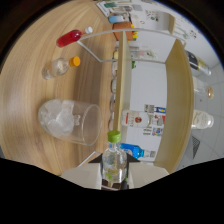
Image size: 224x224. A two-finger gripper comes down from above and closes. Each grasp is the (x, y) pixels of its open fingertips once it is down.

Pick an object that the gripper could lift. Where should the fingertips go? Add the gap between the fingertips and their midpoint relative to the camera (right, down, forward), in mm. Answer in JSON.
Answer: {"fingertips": [[63, 54], [67, 74]], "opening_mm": 41, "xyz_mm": [-86, -89, 125]}

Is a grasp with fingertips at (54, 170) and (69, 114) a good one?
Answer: No

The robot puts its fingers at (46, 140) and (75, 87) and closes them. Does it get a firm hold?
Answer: No

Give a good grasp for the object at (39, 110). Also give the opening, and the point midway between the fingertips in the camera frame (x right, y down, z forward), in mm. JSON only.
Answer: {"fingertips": [[72, 148], [82, 96]], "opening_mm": 86, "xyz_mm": [-55, 15, 129]}

